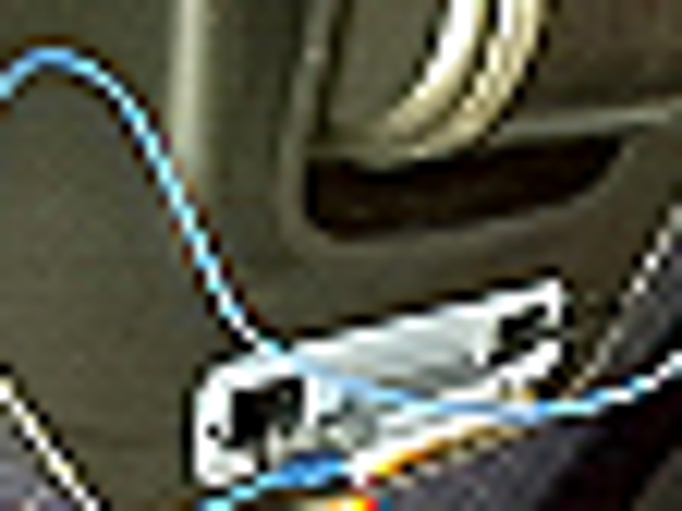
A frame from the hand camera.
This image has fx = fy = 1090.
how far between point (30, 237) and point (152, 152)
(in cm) 5.0 centimeters
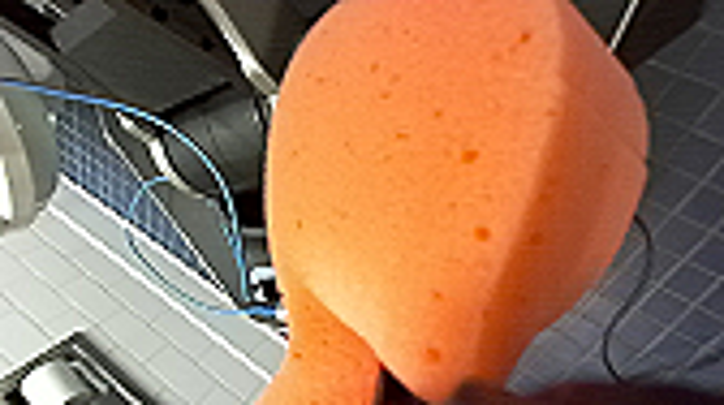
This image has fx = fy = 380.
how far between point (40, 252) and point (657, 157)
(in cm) 140.7 centimeters
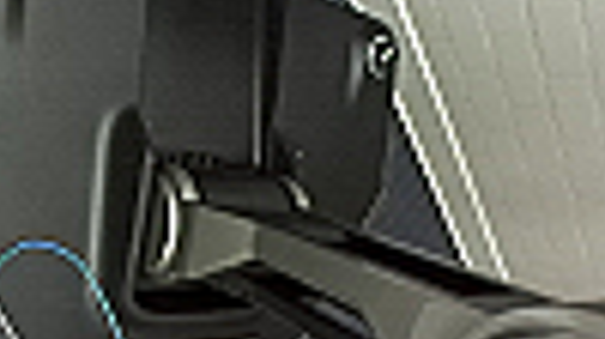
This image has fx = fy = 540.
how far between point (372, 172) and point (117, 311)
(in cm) 46.9 centimeters
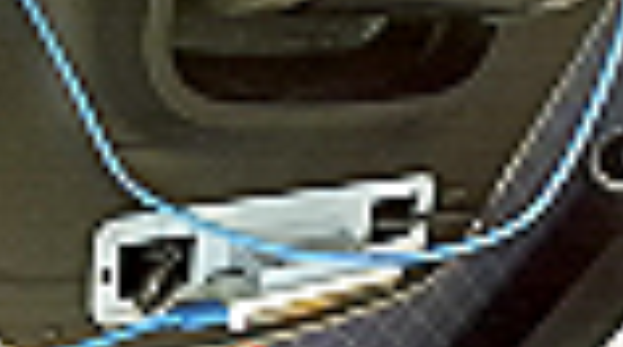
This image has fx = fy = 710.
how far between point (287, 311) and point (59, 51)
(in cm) 16.7 centimeters
